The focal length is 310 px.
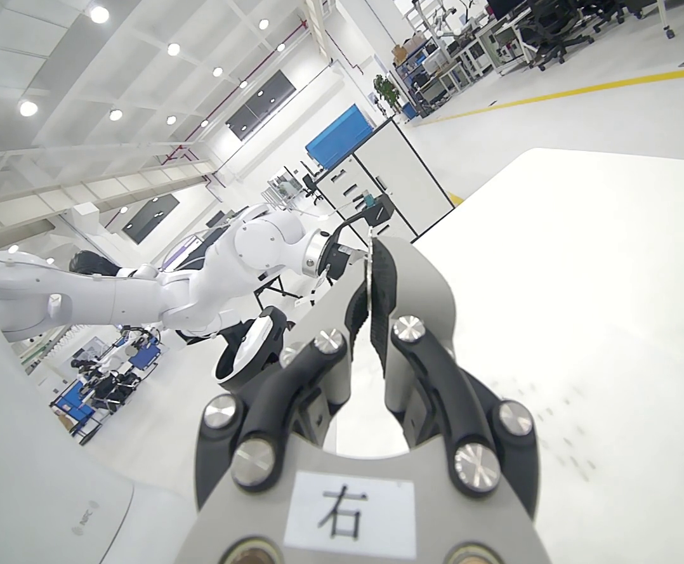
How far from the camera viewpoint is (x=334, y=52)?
219.13 inches

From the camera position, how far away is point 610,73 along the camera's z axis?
208.7cm

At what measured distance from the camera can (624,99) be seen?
68.16 inches

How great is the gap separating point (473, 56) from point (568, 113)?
3.777 m

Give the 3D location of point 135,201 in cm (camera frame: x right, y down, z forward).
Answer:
(-394.2, -156.1, 576.2)

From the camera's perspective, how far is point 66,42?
122.79 inches

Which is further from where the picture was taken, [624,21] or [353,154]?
[624,21]

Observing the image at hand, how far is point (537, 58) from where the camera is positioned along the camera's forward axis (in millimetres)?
3461

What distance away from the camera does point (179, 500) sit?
1.476ft

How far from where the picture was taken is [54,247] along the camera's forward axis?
5000 millimetres

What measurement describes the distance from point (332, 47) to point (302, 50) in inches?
25.07

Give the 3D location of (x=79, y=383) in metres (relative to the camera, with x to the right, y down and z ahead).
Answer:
(-3.902, 1.518, 4.578)

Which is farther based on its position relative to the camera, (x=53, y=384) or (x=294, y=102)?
(x=294, y=102)

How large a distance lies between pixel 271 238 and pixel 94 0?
4686mm

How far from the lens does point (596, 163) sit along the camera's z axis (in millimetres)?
432

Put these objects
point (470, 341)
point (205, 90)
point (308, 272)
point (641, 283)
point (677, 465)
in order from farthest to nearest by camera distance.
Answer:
point (205, 90) > point (308, 272) > point (470, 341) > point (641, 283) > point (677, 465)

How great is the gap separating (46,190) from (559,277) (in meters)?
6.892

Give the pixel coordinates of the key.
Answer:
(365, 275)
